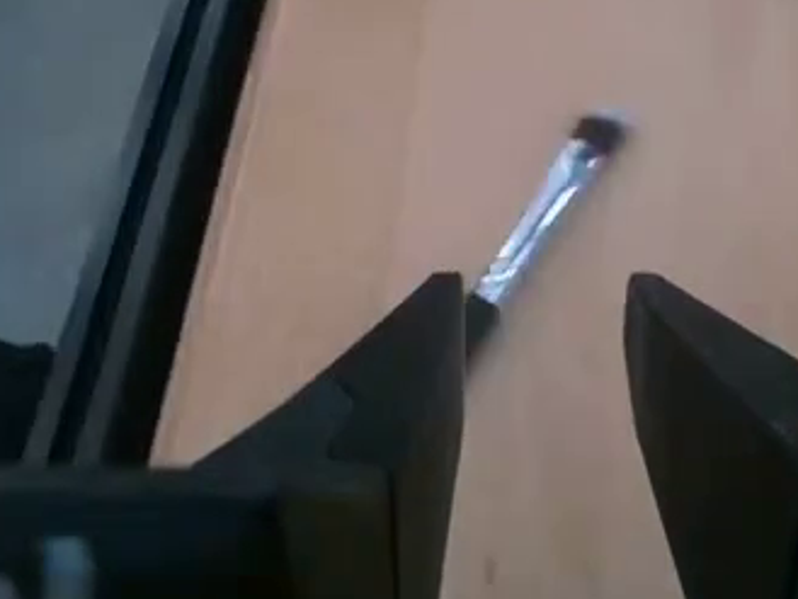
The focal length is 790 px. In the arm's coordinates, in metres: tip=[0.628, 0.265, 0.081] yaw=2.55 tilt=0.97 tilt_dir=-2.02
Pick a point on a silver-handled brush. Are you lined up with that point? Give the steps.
Silver-handled brush: at (542, 221)
Spot straight below the gripper: (565, 418)
Offset right in the image ~ -0.001 m
Offset up in the image ~ 0.038 m
Image right, in the arm's axes = (cos(yaw), sin(yaw)) = (cos(2.55), sin(2.55)) = (-0.830, 0.558)
Image up, in the arm's axes = (-sin(yaw), cos(yaw)) = (-0.558, -0.830)
Move = offset right * image right + offset up * image up = -0.001 * (-0.830, 0.558) + 0.038 * (-0.558, -0.830) = (-0.020, -0.032) m
Goal = tip + move = (0.628, 0.265) + (-0.020, -0.032) = (0.608, 0.233) m
Distance to move = sqrt((-0.020)**2 + (-0.032)**2) = 0.038 m
Lined up (within 0.02 m)? 0.038 >= 0.02, so no
